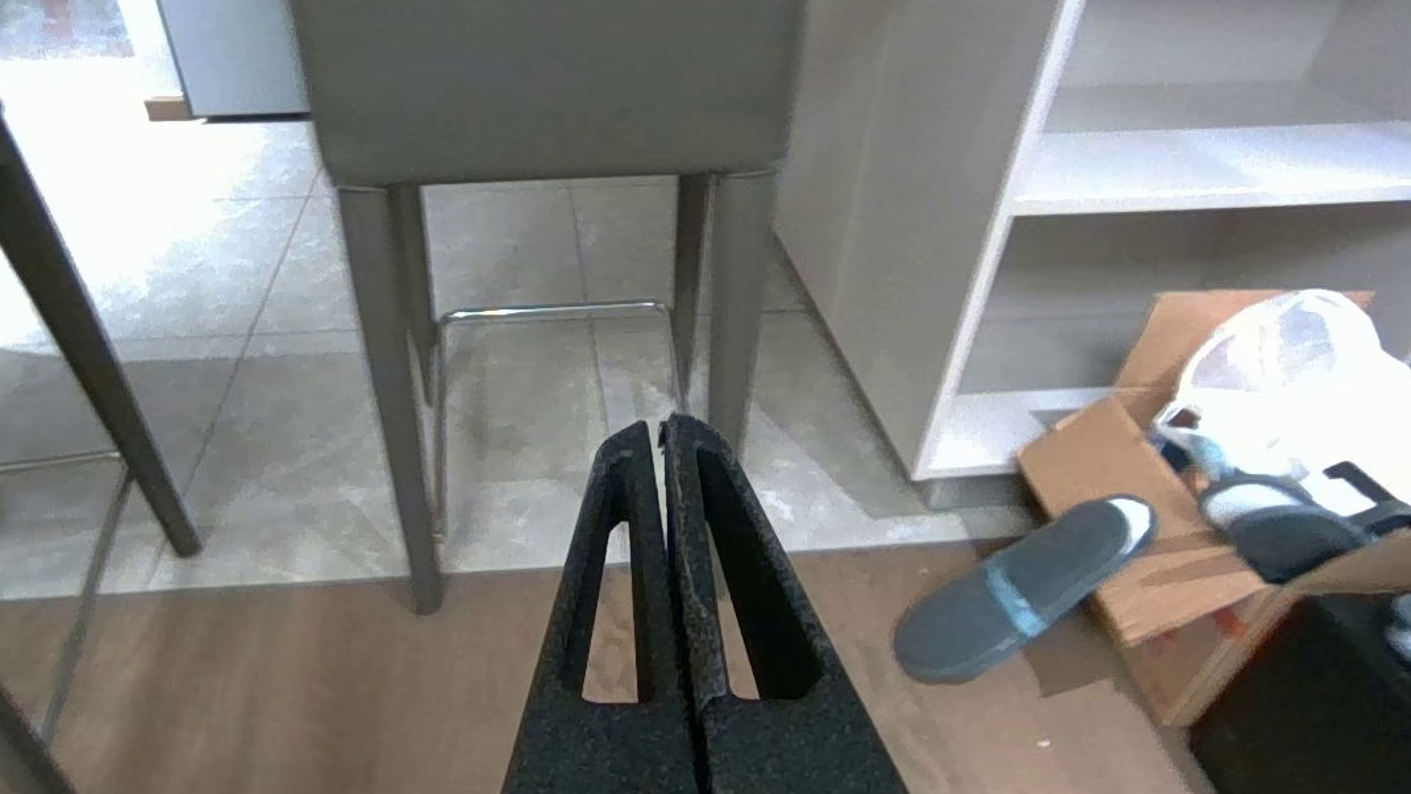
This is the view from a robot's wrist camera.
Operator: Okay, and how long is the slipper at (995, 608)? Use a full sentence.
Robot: The maximum extent of the slipper at (995, 608) is roughly 11.6 in.
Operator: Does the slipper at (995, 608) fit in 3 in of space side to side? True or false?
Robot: False
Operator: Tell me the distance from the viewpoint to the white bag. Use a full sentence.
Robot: The distance from the camera to the white bag comes out to 34.2 in.
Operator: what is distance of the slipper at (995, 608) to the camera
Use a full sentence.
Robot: The range from the camera to the slipper at (995, 608) is 34.8 in.
